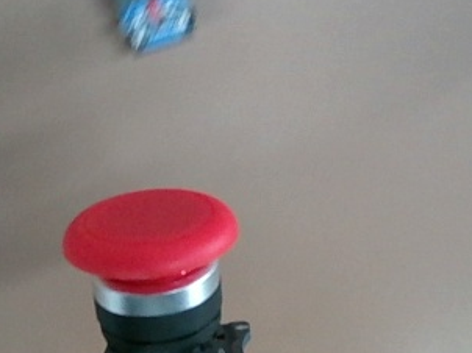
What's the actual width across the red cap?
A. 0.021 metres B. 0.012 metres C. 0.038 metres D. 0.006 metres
C. 0.038 metres
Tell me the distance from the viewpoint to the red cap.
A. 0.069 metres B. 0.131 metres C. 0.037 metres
B. 0.131 metres
